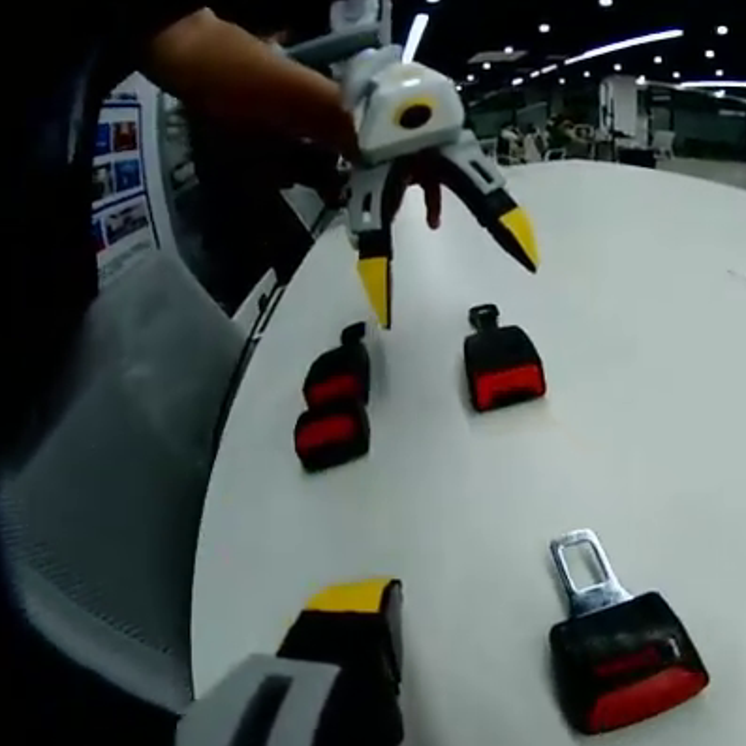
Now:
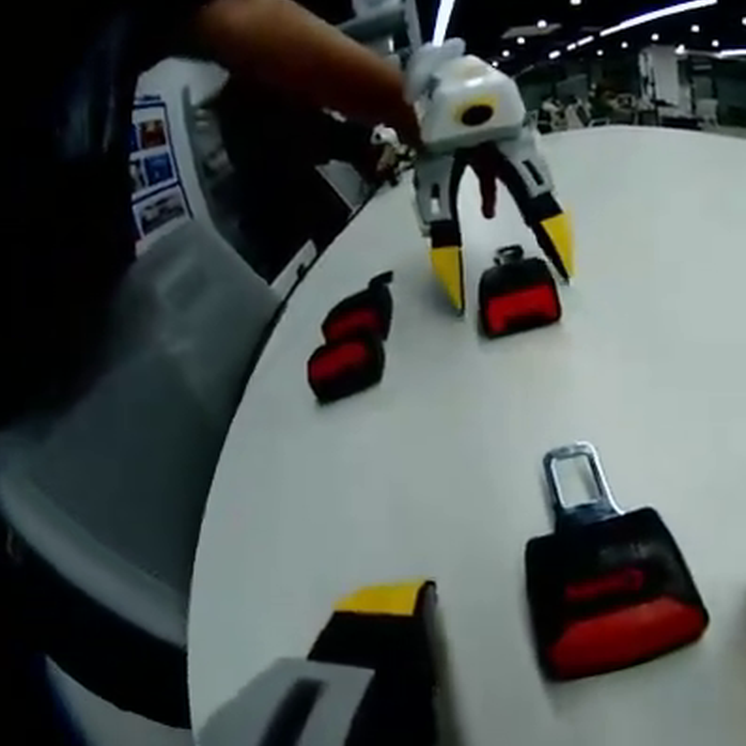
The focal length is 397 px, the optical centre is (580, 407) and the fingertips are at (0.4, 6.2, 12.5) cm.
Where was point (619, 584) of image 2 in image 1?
[638, 663]
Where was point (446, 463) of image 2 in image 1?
[447, 540]
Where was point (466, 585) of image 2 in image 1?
[486, 652]
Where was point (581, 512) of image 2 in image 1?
[592, 595]
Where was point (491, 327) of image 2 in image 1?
[479, 402]
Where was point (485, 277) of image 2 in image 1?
[468, 345]
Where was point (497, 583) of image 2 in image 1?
[514, 648]
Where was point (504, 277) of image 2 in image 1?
[487, 347]
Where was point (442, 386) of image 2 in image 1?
[432, 458]
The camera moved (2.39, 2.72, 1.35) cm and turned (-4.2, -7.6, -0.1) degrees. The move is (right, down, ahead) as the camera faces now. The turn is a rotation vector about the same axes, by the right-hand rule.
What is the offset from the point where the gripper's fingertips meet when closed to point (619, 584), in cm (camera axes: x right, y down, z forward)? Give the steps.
Same point in image 1: (638, 663)
Lens distortion: too large to triangulate
Depth ≈ 10.5 cm
Right of the camera ≈ 1.1 cm
Down from the camera ≈ 5.0 cm
Offset = (right, down, depth) - fingertips = (1.1, 5.0, 10.5) - (0.4, 6.2, 12.5) = (0.7, -1.2, -2.0) cm
Is that point where the fingertips would close? maybe
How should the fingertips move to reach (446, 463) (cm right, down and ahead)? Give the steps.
Same point in image 1: (447, 540)
Lens distortion: large, but it mostly cancels out here
With the camera's turn undone = (447, 540) rotated by (4.2, 7.6, 0.1) degrees = (505, 504)
Parallax in x = 505 - 446 = 59 px
Pixels from centre = 505 - 580 = -75 px
Depth = (focal length * move right - pixels from centre * move ahead) / parallax = (397 * 2.39 - (-75) * 1.35) / 59 = (948.83 - (-101.25)) / 59 = 1050.08 / 59 = 17.8 cm
Right of the camera ≈ -6.3 cm
Down from the camera ≈ 2.6 cm
Offset = (right, down, depth) - fingertips = (-6.3, 2.6, 17.8) - (0.4, 6.2, 12.5) = (-6.7, -3.6, 5.3) cm
Is that point where the fingertips would close? no
